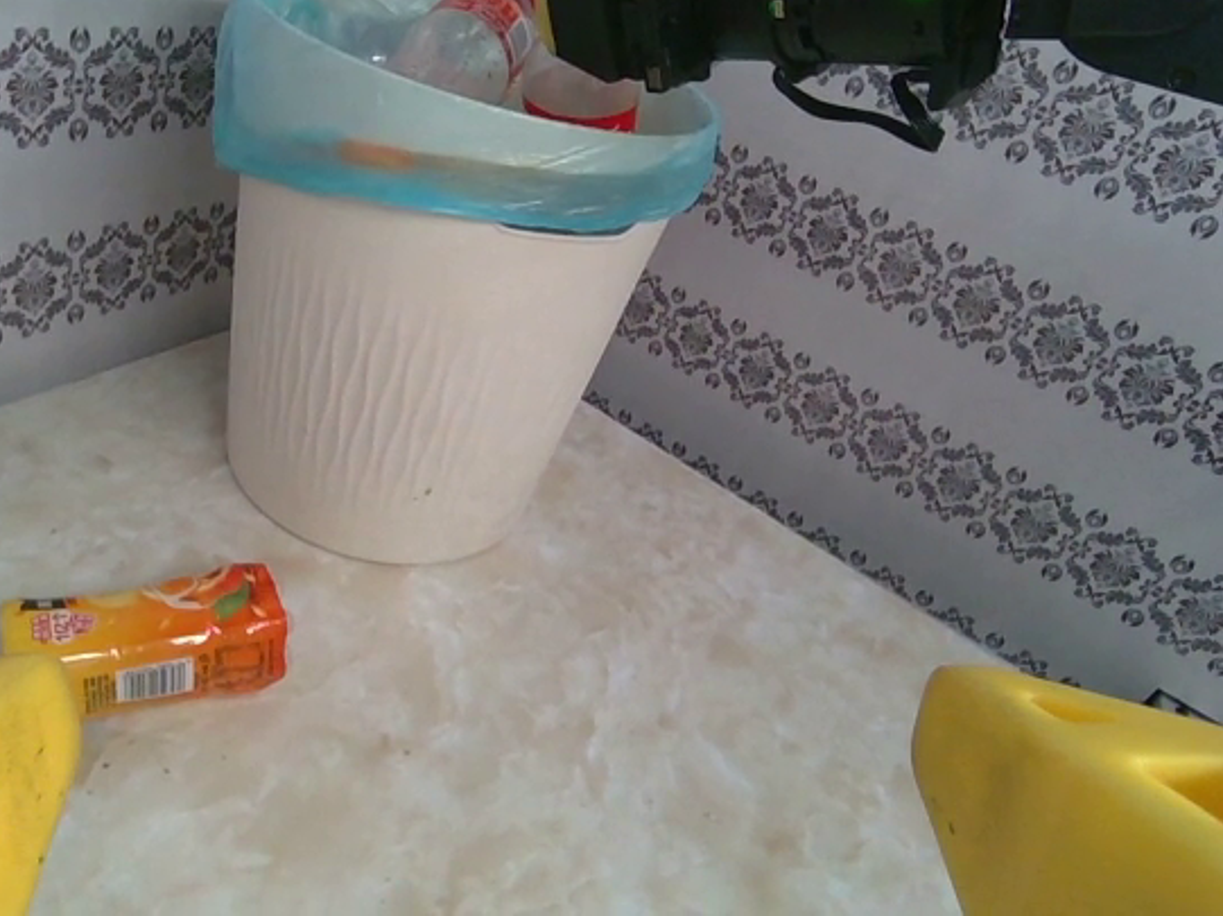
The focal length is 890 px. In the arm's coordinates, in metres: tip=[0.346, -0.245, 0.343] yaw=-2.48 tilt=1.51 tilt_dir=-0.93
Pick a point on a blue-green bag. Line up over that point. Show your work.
Blue-green bag: at (290, 80)
Spot straight below the gripper: below the image
Offset right in the image ≈ -0.089 m
Offset up in the image ≈ 0.358 m
Image right, in the arm's axes = (cos(yaw), sin(yaw)) = (cos(-2.48), sin(-2.48)) = (-0.789, -0.614)
Image up, in the arm's axes = (-sin(yaw), cos(yaw)) = (0.614, -0.789)
Move = offset right × image right + offset up × image up = -0.089 × (-0.789, -0.614) + 0.358 × (0.614, -0.789) = (0.290, -0.228) m
Target = tip + move = (0.346, -0.245) + (0.290, -0.228) = (0.636, -0.473) m
Distance to move = √(0.290² + (-0.228)²) = 0.369 m
Lined up before the move (within 0.02 m)? 0.369 ≥ 0.02, so no
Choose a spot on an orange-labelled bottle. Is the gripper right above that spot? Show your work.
Orange-labelled bottle: at (154, 638)
Spot straight below the gripper: below the image
Offset right in the image ≈ -0.088 m
Offset up in the image ≈ 0.226 m
Image right, in the arm's axes = (cos(yaw), sin(yaw)) = (cos(-2.48), sin(-2.48)) = (-0.789, -0.614)
Image up, in the arm's axes = (-sin(yaw), cos(yaw)) = (0.614, -0.789)
Move = offset right × image right + offset up × image up = -0.088 × (-0.789, -0.614) + 0.226 × (0.614, -0.789) = (0.208, -0.124) m
Target = tip + move = (0.346, -0.245) + (0.208, -0.124) = (0.554, -0.369) m
Distance to move = √(0.208² + (-0.124)²) = 0.242 m
Lined up (within 0.02 m)? 0.242 ≥ 0.02, so no
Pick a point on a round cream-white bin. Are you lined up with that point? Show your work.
Round cream-white bin: at (403, 374)
Spot straight below the gripper: below the image
Offset right in the image ≈ -0.004 m
Offset up in the image ≈ 0.345 m
Image right, in the arm's axes = (cos(yaw), sin(yaw)) = (cos(-2.48), sin(-2.48)) = (-0.789, -0.614)
Image up, in the arm's axes = (-sin(yaw), cos(yaw)) = (0.614, -0.789)
Move = offset right × image right + offset up × image up = -0.004 × (-0.789, -0.614) + 0.345 × (0.614, -0.789) = (0.215, -0.270) m
Target = tip + move = (0.346, -0.245) + (0.215, -0.270) = (0.561, -0.515) m
Distance to move = √(0.215² + (-0.270)²) = 0.345 m
Lined up (within 0.02 m)? 0.345 ≥ 0.02, so no
